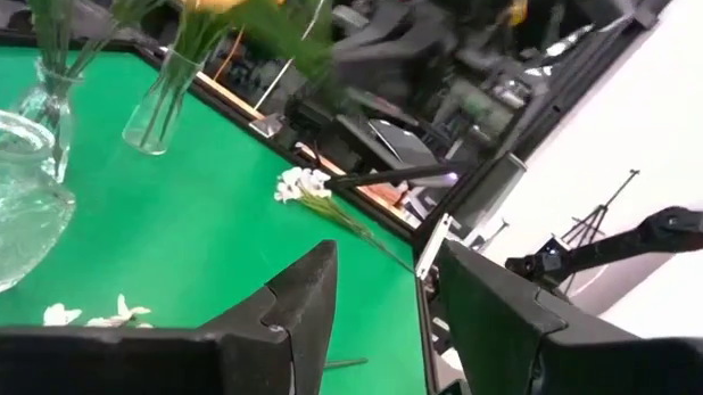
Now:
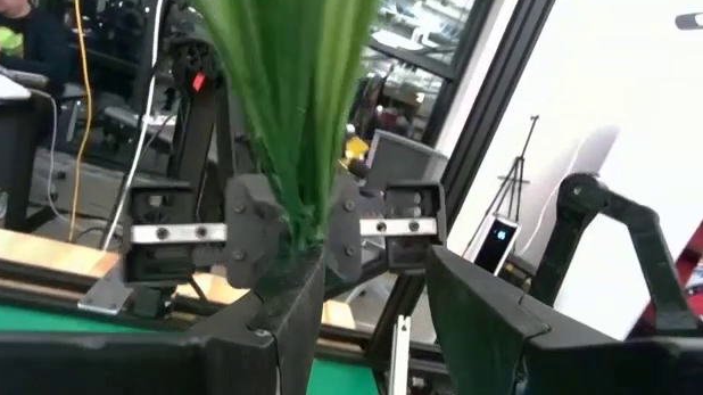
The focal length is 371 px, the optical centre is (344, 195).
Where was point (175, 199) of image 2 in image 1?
moved
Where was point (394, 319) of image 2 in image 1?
[440, 215]
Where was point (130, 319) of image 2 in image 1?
[273, 144]
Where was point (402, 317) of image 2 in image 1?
[446, 214]
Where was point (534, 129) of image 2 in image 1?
[629, 182]
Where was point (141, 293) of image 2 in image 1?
[285, 130]
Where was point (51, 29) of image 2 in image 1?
out of view
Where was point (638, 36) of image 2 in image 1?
out of view
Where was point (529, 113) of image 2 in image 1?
[631, 166]
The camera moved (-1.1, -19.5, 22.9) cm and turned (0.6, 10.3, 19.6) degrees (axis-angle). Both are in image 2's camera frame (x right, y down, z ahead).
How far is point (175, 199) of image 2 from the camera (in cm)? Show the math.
Match in image 1: it moved, so can't triangulate
Depth ≈ 20.3 cm
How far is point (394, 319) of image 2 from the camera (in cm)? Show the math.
Match in image 1: (440, 215)
Lens distortion: small
Without the rotation = (440, 215) rotated by (-0.6, -10.3, -19.6) degrees = (374, 197)
Disparity in y = 197 - 319 = -122 px
Pixels from centre = 197 - 195 = 2 px
Depth = (focal length · move down - pixels from centre · move ahead) / disparity = (371 · (-19.5) - 2 · 22.9) / (-122) = (-7234.5 - 45.8) / (-122) = -7280.3 / (-122) = 59.7 cm
